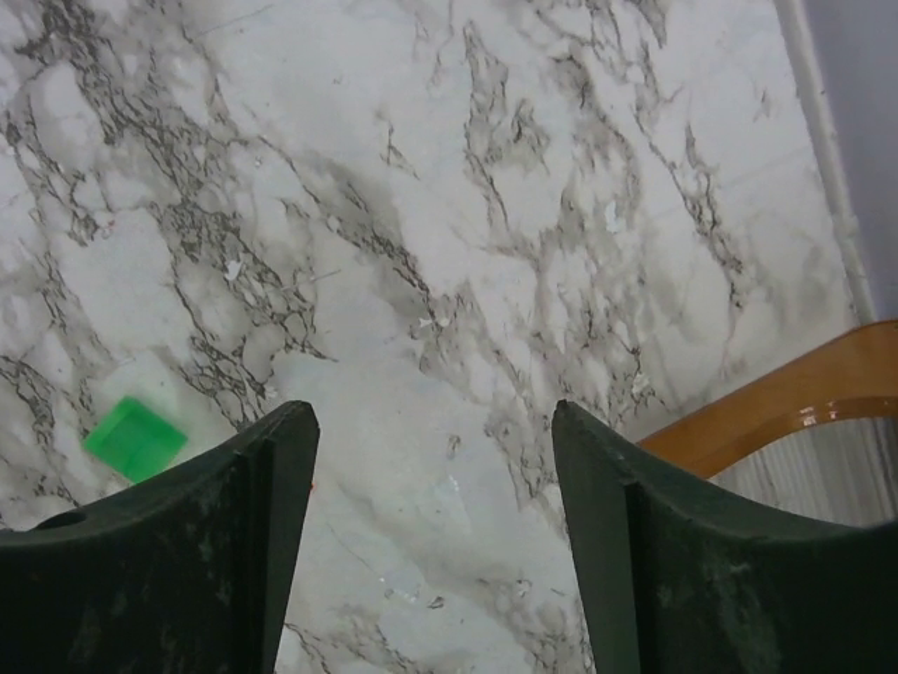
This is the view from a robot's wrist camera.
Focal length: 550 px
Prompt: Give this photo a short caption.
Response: Gripper over a marbled surface

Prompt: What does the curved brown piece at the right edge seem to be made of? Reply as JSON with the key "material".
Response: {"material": "wood"}

Prompt: What is the distance between the camera and the point at x=132, y=437, in cm?
Response: It's 22 centimetres away.

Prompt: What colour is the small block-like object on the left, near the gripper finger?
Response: It is bright green.

